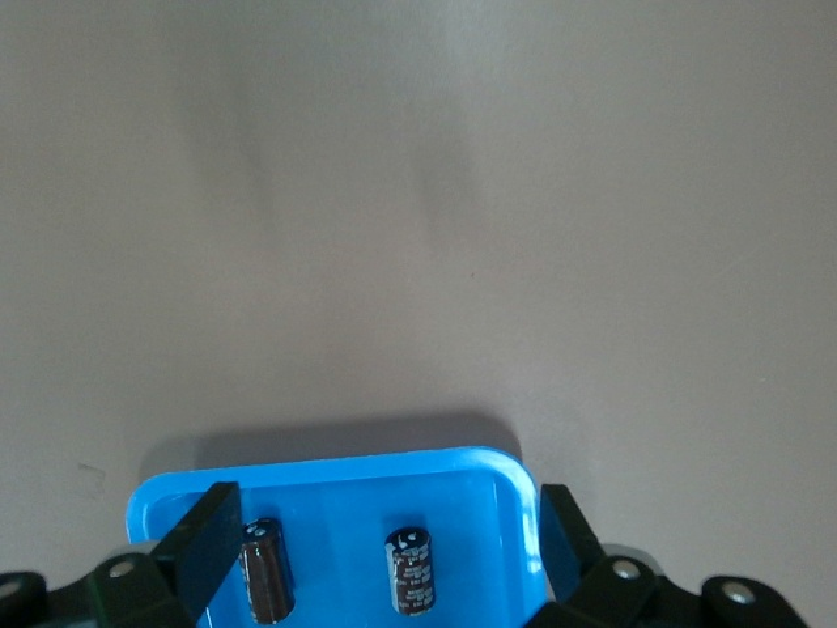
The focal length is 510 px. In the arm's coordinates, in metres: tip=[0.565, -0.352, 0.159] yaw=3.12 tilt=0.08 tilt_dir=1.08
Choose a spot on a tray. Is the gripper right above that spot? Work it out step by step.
Tray: pixel (341, 478)
Spot straight below the gripper: (416, 375)
Error right in the picture ~ -0.045 m
Error up in the picture ~ -0.057 m
Picture right, in the arm's axes = (cos(yaw), sin(yaw)) = (cos(3.12), sin(3.12)) = (-1.000, 0.022)
Picture up, in the arm's axes = (-sin(yaw), cos(yaw)) = (-0.022, -1.000)
Move = error right * picture right + error up * picture up = -0.045 * (-1.000, 0.022) + (-0.057) * (-0.022, -1.000) = (0.046, 0.056) m
Goal = tip + move = (0.565, -0.352) + (0.046, 0.056) = (0.611, -0.296) m
Length of the move = sqrt(0.046**2 + 0.056**2) = 0.072 m
Lined up (within 0.02 m)? 0.072 >= 0.02, so no
